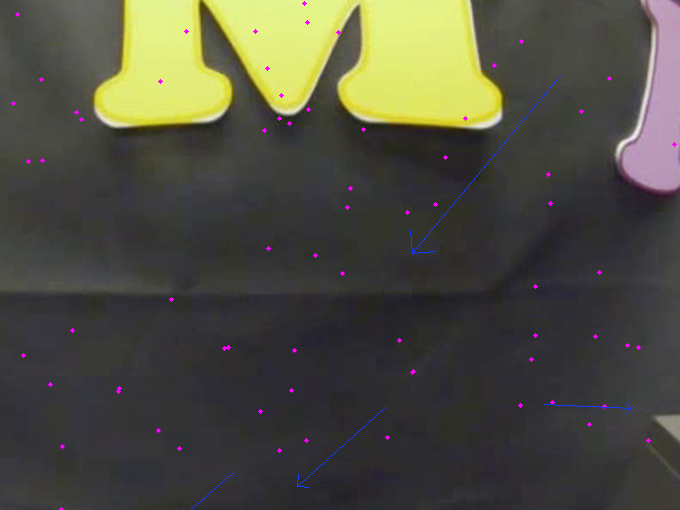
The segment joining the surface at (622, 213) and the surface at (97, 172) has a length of 55.2 cm.
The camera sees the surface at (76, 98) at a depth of 44.4 cm.
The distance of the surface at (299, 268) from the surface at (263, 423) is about 19.1 cm.
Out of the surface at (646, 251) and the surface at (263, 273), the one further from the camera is the surface at (646, 251).
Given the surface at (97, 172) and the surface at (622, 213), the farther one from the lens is the surface at (622, 213).
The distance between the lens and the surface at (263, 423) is 54.6 cm.
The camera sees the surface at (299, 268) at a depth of 51.8 cm.
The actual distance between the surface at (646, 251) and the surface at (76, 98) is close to 63.4 cm.
